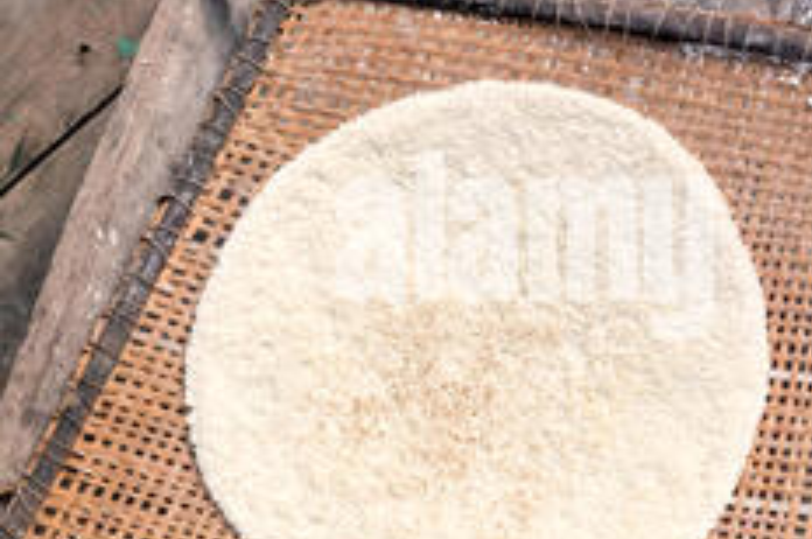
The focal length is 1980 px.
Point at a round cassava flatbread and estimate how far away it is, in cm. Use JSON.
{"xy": [481, 362], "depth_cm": 95.4}
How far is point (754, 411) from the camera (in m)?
0.934
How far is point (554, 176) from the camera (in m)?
0.993
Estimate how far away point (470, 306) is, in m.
0.968
